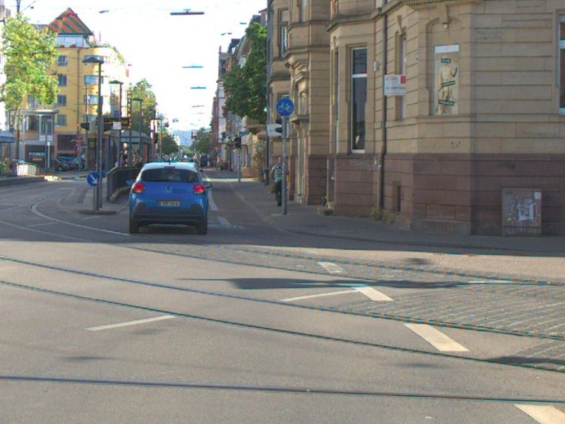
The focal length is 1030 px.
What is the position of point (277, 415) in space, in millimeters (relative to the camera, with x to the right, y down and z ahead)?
(-44, 1331, 7177)

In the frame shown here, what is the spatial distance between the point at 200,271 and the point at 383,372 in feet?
22.9

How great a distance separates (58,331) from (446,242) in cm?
1254

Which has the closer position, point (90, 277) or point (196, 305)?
point (196, 305)

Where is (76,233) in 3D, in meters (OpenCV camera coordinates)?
(-4.37, 0.44, 21.51)

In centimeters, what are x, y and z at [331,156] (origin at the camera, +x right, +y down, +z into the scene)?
(151, -161, 3188)

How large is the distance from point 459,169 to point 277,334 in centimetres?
1384

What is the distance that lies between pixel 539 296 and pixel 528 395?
5543 mm

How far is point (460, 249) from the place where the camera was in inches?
806

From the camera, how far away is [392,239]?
21903mm

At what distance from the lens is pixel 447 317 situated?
11.4 metres

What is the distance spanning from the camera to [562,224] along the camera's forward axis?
2318cm

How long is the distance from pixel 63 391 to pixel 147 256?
9553 mm

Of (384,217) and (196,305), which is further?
(384,217)

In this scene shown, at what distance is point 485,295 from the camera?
1336 centimetres

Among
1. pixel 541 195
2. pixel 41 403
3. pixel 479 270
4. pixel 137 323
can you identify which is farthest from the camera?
pixel 541 195

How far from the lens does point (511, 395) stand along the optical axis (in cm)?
792

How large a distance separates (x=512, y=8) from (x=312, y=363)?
16.0m

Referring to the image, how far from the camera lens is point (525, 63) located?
75.8 feet

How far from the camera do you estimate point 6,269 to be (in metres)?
15.1

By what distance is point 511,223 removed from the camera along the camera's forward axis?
22875 millimetres

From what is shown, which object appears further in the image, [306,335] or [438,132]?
[438,132]

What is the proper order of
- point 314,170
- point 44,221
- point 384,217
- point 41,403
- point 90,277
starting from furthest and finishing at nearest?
point 314,170 > point 384,217 > point 44,221 > point 90,277 > point 41,403
